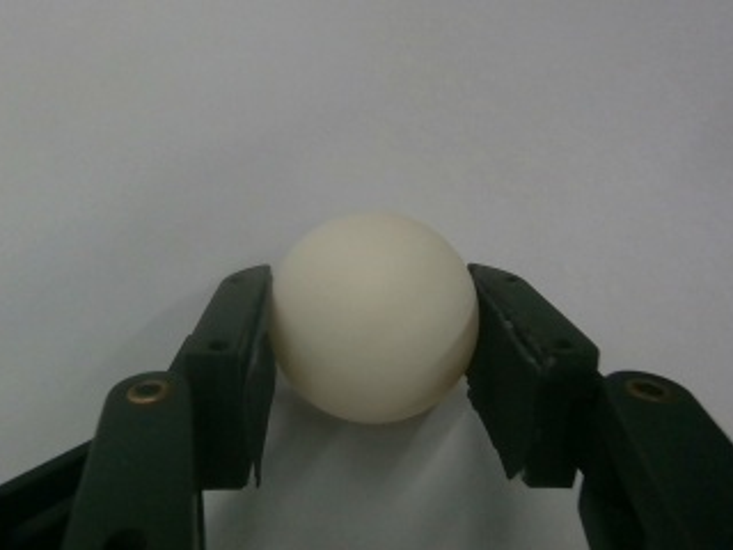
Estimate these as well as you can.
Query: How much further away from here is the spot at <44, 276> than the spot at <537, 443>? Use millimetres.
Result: About 45 mm
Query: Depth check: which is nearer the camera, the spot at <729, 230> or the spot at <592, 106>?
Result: The spot at <729, 230>
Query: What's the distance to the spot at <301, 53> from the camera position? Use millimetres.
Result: About 177 mm
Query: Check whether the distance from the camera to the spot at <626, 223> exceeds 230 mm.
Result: No
